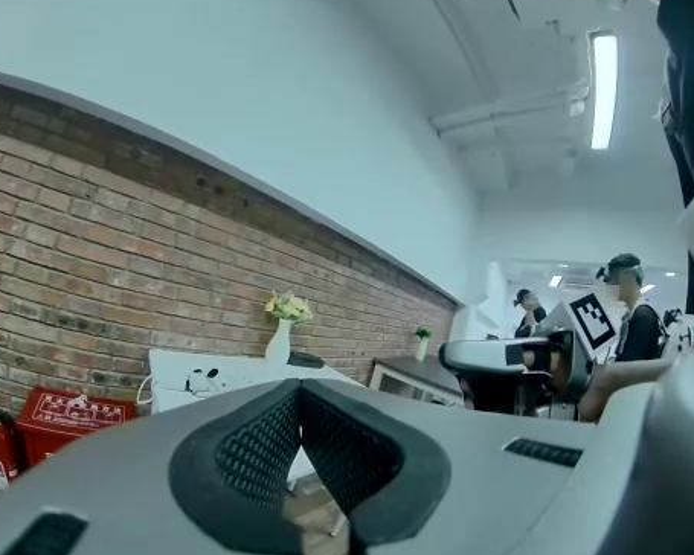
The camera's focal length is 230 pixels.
- What's the camera depth reading for the spot at pixel (200, 121)? Roughly is fine.
- 522 millimeters.
- What is the depth value of the spot at pixel (336, 250)? Roughly is fine.
- 1216 millimeters.
- How much distance separates the camera from the spot at pixel (311, 324)? Roughly is fine.
- 1126 millimeters.
- Can you tell how far the spot at pixel (290, 249) is from the camera? Roughly is fine.
- 990 millimeters.
